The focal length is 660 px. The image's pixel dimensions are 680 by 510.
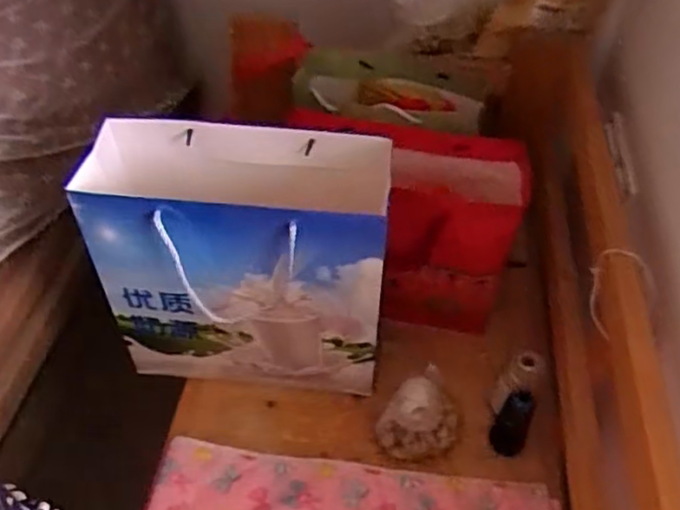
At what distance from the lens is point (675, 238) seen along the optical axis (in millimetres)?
1250

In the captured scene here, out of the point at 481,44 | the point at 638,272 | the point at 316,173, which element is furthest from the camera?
the point at 481,44

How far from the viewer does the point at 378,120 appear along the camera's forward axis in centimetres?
87.8

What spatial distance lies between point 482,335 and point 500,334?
0.027m

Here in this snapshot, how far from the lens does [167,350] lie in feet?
2.807

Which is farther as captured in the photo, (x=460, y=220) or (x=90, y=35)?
(x=90, y=35)

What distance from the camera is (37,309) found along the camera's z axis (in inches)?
38.12

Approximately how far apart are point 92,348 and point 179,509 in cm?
35.0

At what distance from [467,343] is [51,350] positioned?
0.637m

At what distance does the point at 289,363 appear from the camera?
85.1 cm

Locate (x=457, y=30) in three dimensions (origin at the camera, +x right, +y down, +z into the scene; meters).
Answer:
(0.173, -0.329, 0.963)

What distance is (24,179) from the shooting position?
2.816ft

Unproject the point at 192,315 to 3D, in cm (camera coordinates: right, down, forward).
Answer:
(-18.0, 7.3, 79.7)

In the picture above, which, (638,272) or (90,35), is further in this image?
(90,35)

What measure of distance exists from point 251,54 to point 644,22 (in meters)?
0.602

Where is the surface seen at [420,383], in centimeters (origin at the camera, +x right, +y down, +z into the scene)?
(9.3, 15.0, 76.4)

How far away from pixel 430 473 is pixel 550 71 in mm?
610

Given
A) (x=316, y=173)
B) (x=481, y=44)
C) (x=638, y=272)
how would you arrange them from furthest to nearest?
1. (x=481, y=44)
2. (x=316, y=173)
3. (x=638, y=272)

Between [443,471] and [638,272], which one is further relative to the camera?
[443,471]

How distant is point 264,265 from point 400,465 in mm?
317

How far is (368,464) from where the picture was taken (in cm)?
82.2

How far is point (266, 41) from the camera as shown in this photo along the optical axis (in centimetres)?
101.9

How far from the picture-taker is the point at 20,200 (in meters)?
0.819
